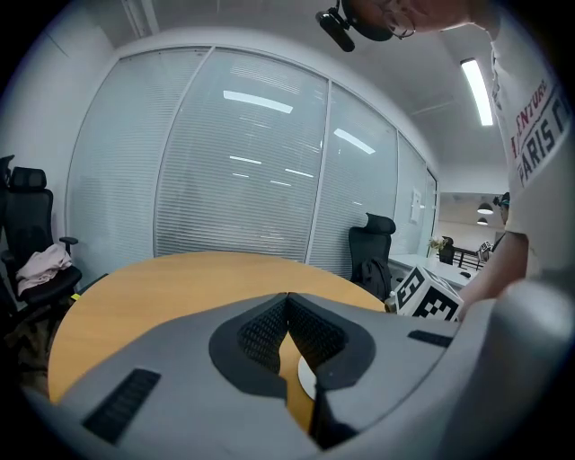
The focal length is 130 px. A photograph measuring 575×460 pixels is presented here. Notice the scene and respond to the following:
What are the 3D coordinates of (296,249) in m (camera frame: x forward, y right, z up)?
(0.976, 0.069, -0.154)

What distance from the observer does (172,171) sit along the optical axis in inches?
25.59

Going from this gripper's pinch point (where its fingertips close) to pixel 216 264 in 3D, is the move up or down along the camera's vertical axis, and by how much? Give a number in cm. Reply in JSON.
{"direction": "down", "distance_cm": 12.2}

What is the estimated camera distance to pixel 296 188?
3.008 ft

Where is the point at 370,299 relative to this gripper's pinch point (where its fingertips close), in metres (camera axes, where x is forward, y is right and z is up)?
(0.340, 0.324, -0.230)

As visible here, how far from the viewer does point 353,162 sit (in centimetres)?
104.3

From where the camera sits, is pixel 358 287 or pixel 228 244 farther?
pixel 228 244

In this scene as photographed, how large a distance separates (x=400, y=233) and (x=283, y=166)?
64.99 inches

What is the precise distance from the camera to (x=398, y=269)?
3.740 ft

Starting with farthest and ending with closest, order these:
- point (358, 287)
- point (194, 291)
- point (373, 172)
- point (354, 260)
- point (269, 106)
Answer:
1. point (373, 172)
2. point (354, 260)
3. point (269, 106)
4. point (358, 287)
5. point (194, 291)

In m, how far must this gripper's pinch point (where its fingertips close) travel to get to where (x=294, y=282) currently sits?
0.472

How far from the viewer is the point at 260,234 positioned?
0.882 meters

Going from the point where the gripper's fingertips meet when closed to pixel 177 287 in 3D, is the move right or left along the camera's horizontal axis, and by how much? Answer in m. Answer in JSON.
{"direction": "left", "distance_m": 0.369}

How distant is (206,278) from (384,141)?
194.7 cm

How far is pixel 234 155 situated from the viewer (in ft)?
2.496

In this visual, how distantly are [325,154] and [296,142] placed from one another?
0.800 feet

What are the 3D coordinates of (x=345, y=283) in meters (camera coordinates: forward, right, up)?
(0.587, 0.279, -0.263)

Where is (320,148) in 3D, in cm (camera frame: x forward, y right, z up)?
(92.9, 25.6, 60.6)

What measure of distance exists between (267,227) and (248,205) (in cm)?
19.1

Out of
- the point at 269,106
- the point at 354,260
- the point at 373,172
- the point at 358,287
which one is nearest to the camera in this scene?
the point at 358,287

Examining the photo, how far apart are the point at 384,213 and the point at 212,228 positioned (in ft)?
5.249

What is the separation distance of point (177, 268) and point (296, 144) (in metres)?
1.015

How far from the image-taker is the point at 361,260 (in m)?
1.038

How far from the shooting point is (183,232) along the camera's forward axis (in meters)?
0.727

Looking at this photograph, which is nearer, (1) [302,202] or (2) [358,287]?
(2) [358,287]

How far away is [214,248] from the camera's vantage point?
80.1 cm

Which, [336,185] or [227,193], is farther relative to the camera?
[336,185]
